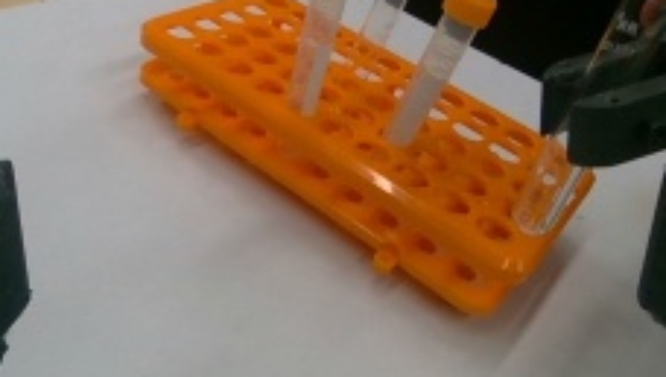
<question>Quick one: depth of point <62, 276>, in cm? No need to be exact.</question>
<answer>26 cm</answer>
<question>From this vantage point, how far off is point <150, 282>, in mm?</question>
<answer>276 mm</answer>
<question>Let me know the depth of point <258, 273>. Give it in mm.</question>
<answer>299 mm</answer>
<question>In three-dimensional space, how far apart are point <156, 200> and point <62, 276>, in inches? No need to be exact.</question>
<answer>3 in</answer>
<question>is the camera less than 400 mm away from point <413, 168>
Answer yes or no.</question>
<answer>yes</answer>
